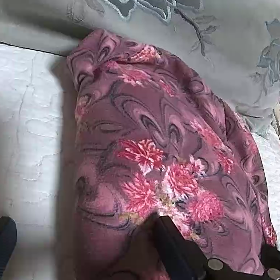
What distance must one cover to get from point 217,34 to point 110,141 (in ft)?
0.672

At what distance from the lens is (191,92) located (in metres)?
0.200

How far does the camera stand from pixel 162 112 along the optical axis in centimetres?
15.3

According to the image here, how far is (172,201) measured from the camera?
0.390ft

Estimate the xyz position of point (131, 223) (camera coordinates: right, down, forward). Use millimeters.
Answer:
(-3, 38, 99)

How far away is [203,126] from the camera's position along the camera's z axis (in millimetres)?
182

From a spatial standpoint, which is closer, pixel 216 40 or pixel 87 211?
pixel 87 211

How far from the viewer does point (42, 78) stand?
18.2 centimetres

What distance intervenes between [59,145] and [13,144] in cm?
3.3

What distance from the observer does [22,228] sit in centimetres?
10.7

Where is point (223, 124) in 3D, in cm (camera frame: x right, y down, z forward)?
(8.5, -1.7, 21.6)

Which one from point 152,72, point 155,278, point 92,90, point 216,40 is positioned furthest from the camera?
point 216,40

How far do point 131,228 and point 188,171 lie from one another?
0.184ft

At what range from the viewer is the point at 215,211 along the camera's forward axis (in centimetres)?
13.5

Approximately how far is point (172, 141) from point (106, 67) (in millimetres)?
74

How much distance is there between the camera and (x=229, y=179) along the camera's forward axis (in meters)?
0.161

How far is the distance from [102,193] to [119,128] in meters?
0.042

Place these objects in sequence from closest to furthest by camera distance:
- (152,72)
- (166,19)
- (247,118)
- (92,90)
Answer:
(92,90)
(152,72)
(166,19)
(247,118)

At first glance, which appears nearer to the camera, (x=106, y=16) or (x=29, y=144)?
(x=29, y=144)

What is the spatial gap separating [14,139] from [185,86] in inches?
5.96

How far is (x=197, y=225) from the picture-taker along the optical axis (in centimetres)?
12.3

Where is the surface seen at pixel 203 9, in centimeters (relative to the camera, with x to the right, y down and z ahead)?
(7.8, -14.3, 21.1)

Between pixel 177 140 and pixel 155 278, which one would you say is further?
pixel 177 140
